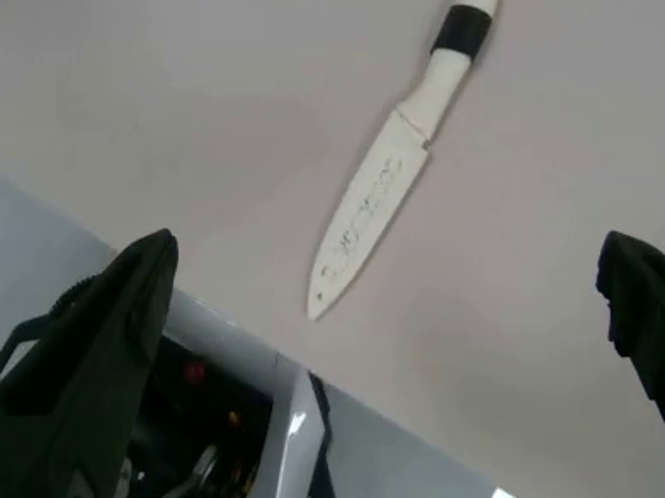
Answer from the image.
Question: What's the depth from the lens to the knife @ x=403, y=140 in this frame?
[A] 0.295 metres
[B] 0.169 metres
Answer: A

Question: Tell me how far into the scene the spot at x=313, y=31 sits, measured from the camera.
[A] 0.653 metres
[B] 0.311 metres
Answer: B

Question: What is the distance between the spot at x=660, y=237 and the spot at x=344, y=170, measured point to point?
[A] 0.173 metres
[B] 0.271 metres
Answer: A

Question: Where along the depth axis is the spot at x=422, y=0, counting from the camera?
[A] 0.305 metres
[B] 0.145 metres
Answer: A

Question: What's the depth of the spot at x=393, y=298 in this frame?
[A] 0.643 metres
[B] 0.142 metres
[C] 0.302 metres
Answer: C

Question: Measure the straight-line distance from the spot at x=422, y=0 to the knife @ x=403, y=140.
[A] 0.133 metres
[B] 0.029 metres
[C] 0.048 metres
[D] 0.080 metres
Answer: D

